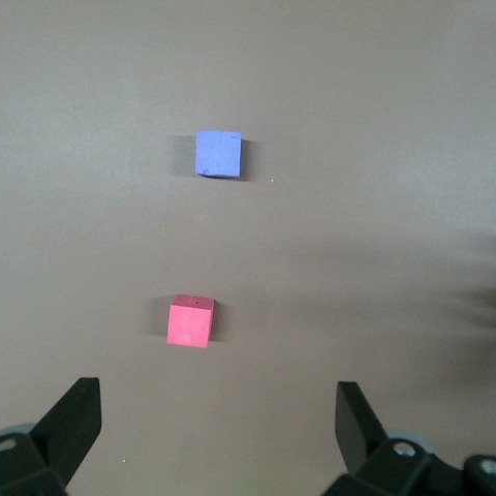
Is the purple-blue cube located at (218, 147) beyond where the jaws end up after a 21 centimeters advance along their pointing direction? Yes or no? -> yes
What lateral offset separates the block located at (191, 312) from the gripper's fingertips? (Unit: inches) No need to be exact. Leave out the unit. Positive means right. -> -3
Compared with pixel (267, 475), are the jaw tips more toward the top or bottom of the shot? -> top
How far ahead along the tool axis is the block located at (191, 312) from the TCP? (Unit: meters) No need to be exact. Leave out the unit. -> 0.42
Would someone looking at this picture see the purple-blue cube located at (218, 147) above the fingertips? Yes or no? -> yes
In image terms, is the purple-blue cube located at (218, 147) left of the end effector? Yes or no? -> yes
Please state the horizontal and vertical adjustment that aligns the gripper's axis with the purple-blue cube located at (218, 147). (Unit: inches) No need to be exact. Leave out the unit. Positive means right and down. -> -1, -7
